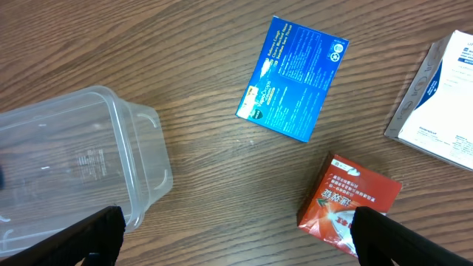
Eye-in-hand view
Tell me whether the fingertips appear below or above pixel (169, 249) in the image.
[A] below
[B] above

B

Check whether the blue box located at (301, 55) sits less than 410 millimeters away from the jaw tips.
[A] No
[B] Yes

B

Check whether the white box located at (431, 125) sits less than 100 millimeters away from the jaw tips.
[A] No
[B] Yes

A

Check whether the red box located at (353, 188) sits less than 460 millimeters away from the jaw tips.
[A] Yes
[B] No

A

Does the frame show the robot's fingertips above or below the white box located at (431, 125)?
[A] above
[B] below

B

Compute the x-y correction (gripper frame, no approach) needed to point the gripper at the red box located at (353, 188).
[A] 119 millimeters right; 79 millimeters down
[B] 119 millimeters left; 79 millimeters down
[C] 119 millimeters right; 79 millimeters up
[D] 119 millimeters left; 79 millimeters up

A

